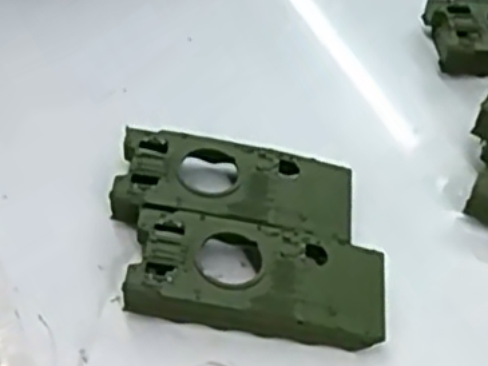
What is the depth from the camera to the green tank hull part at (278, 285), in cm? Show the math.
Opposite edges: (128, 267), (385, 311)
Actual size parallel to the image plane ≈ 10.9 cm
Size in the image = sqrt((385 - 128)^2 + (311 - 267)^2) = 261 px
Focal length ≈ 820 px
Depth = focal length * actual size / size in the image = 820 * 10.9 / 261 = 34.2 cm
